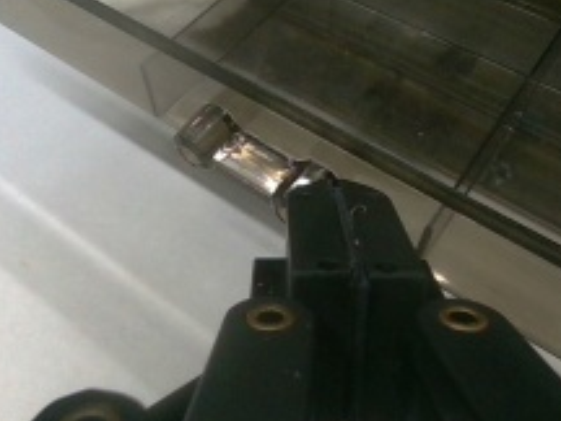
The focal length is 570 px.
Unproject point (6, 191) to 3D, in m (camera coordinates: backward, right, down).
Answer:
(-0.205, -0.100, -0.007)

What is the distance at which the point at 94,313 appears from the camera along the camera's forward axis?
179 millimetres

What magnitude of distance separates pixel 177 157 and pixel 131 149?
0.019 metres

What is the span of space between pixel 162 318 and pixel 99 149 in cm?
7.7

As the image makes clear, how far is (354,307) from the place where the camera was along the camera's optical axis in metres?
0.078

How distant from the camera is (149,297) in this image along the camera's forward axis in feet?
0.599

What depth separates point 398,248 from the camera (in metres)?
0.083

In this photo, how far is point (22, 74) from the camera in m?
0.241

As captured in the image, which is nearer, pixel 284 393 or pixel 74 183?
pixel 284 393

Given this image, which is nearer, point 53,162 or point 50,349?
point 50,349

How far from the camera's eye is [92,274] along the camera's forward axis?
187 mm

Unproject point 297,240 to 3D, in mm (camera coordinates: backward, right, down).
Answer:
(-85, 3, 4)

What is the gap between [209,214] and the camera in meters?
0.202

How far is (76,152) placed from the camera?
0.217 meters

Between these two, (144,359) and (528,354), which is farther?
(144,359)

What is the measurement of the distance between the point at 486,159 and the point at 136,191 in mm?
126

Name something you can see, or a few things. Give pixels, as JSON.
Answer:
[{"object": "small clear knob", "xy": [240, 154]}]

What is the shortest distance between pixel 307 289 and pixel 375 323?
0.035 ft
